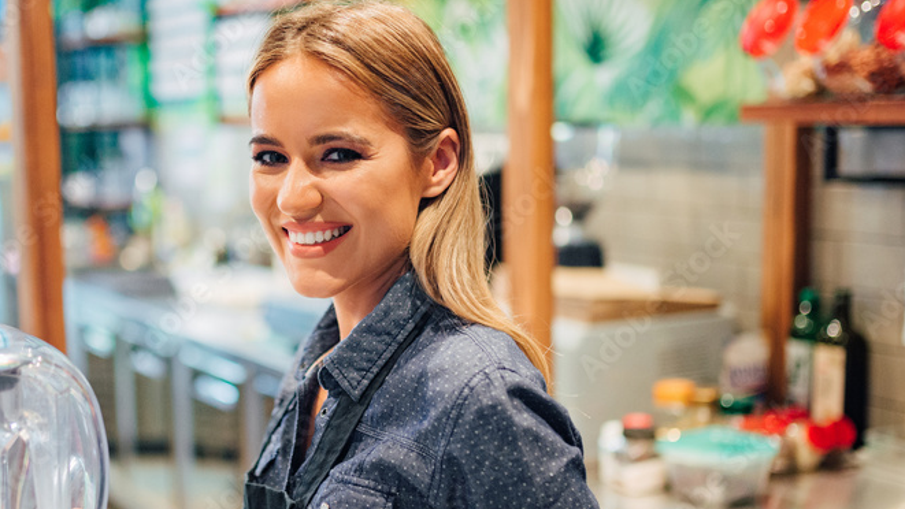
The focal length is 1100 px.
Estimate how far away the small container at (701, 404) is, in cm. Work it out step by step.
Edges: (709, 386), (693, 427)
Actual size: about 11.1 cm
Apparent size = sqrt((709 - 693)^2 + (427 - 386)^2) = 44 px
Distance = focal length * actual size / apparent size = 1100 * 11.1 / 44 = 277.5 cm
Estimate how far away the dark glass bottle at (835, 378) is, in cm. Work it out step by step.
Edges: (842, 289), (857, 446)
Actual size: about 39.5 cm
Apparent size = sqrt((857 - 842)^2 + (446 - 289)^2) = 158 px
Distance = focal length * actual size / apparent size = 1100 * 39.5 / 158 = 275.0 cm
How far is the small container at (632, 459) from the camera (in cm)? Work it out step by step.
Edges: (632, 412), (632, 496)
Actual size: about 19.7 cm
Apparent size = 496 - 412 = 84 px
Distance = focal length * actual size / apparent size = 1100 * 19.7 / 84 = 258.0 cm
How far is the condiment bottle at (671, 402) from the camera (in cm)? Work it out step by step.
Edges: (665, 378), (665, 434)
Actual size: about 14.1 cm
Apparent size = 434 - 378 = 56 px
Distance = focal length * actual size / apparent size = 1100 * 14.1 / 56 = 277.0 cm
